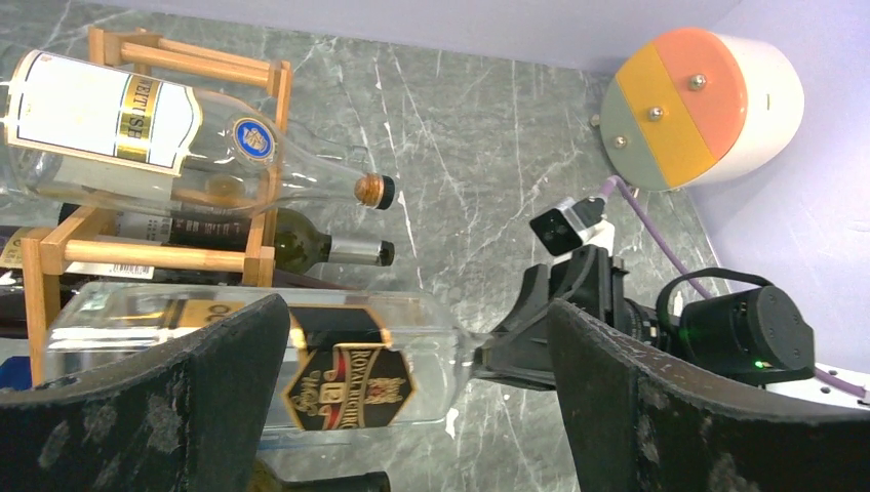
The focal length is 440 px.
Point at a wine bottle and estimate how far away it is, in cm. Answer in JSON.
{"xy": [176, 153], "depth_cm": 25.8}
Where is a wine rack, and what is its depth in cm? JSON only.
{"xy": [55, 246], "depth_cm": 23.9}
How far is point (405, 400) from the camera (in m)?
0.240
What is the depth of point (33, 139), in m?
0.229
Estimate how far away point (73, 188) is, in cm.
25.3
